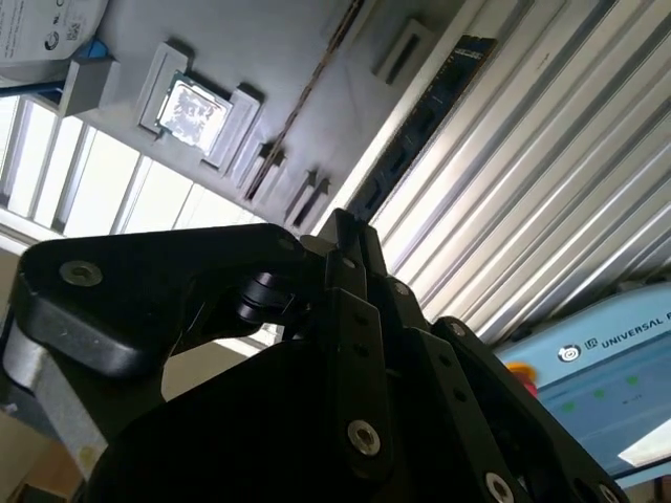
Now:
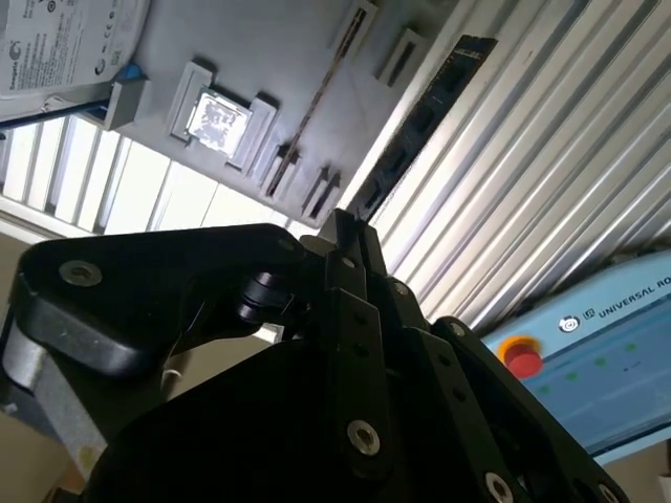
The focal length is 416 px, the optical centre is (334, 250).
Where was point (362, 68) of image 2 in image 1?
[358, 62]
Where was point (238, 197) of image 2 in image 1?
[215, 199]
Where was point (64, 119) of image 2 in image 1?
[17, 102]
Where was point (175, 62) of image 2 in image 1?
[147, 42]
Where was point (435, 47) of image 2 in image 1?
[441, 44]
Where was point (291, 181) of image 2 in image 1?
[275, 184]
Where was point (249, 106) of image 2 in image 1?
[229, 98]
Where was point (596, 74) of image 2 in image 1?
[616, 84]
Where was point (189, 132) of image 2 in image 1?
[160, 124]
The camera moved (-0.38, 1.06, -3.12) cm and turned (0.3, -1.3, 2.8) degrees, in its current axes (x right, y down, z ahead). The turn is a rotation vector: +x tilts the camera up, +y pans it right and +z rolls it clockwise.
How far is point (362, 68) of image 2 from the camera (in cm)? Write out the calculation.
Same point in image 1: (358, 62)
Lens distortion: small
Corrected for the turn = (358, 62) rotated by (-0.3, 1.3, -2.8) degrees = (358, 63)
Parallax in y = 63 − 68 = -5 px, too small to triangulate
Estimated depth ≈ 28.1 cm
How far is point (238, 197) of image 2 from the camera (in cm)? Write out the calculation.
Same point in image 1: (215, 199)
Lens distortion: small
Corrected for the turn = (215, 199) rotated by (-0.3, 1.3, -2.8) degrees = (223, 207)
Parallax in x = 223 − 238 = -15 px
Pixels from centre = 223 − 334 = -111 px
Depth = (focal length × move right − pixels from centre × move ahead) ÷ parallax = (416 × (-0.38) − (-111) × (-3.12)) ÷ (-15) = (-158.08 − 346.32) ÷ (-15) = -504.4 ÷ (-15) = 33.6 cm
